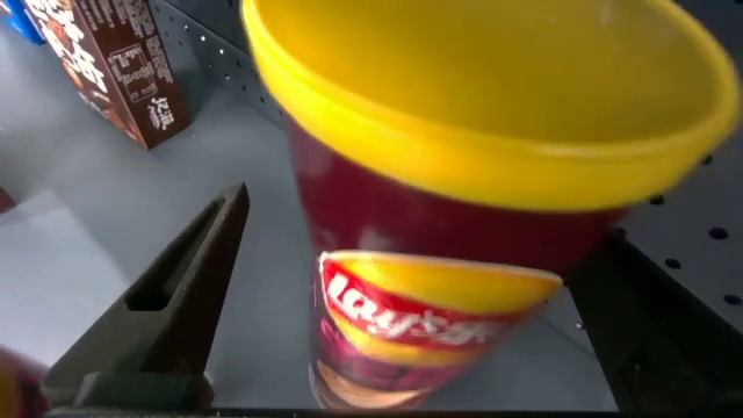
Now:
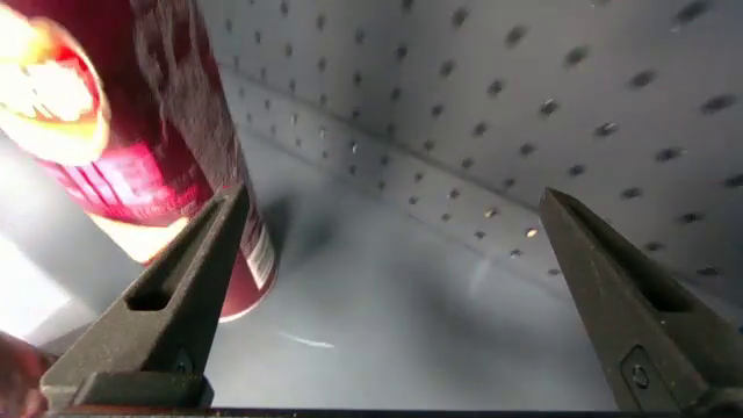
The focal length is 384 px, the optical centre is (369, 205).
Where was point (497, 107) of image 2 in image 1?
[714, 253]
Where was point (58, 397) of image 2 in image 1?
on the gripper
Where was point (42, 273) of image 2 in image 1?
hidden
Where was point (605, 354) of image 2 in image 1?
on the gripper
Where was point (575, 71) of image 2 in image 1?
out of view
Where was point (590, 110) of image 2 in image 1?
out of view
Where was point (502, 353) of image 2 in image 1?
out of view
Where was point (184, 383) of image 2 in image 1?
on the gripper
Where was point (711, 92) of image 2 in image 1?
out of view
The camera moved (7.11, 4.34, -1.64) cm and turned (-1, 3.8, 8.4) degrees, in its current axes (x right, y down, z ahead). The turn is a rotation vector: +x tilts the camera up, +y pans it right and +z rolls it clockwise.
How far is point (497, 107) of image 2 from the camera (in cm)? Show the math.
Same point in image 1: (714, 253)
Lens distortion: small
With the camera's turn undone = (714, 253) rotated by (1, -3.8, -8.4) degrees = (673, 198)
Disparity in x = 673 − 497 = 176 px
Pixels from centre = 673 − 369 = 304 px
Depth = (focal length × move right − pixels from centre × move ahead) / disparity = (384 × 7.11 − 304 × (-1.64)) / 176 = (2730.24 − (-498.56)) / 176 = 3228.8 / 176 = 18.3 cm
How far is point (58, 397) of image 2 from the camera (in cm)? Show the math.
Same point in image 1: it moves with the camera, so can't triangulate
Estimated depth ≈ 6.1 cm
